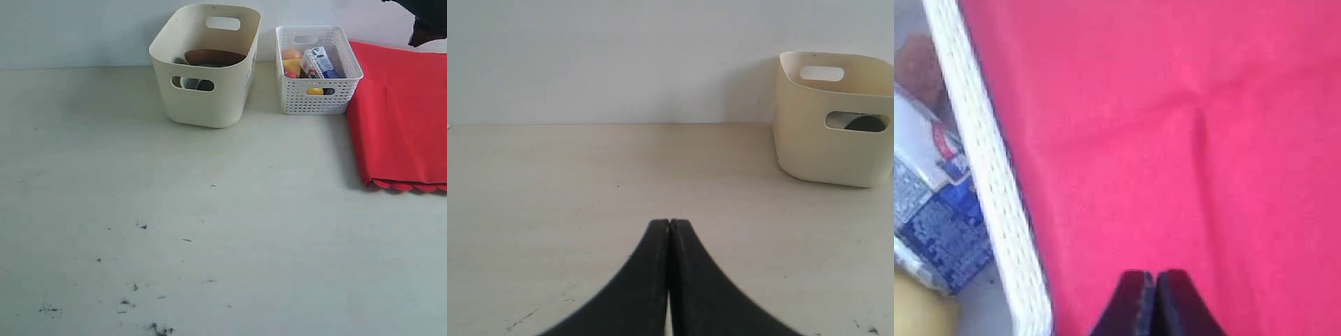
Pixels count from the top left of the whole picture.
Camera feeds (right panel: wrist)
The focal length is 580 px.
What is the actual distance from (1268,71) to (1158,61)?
5.4cm

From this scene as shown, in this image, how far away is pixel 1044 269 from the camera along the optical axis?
257 millimetres

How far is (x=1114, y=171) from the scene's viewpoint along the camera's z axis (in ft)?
0.896

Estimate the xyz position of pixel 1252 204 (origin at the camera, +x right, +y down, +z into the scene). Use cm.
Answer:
(6.4, 1.7, 27.3)

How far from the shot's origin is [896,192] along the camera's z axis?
25.9 centimetres

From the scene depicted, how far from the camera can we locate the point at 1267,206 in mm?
272

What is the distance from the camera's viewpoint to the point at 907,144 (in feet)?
0.858

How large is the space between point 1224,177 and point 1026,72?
0.350 ft

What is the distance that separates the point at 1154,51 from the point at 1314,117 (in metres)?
0.085

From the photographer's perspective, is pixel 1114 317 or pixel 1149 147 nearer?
pixel 1114 317

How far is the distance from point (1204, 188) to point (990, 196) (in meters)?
0.102

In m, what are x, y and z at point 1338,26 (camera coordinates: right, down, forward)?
(0.108, -0.069, 0.276)

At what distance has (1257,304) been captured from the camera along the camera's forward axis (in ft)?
0.869

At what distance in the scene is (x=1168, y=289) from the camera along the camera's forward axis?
105mm

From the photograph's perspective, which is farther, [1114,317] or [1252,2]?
[1252,2]

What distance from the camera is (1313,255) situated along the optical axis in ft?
0.868
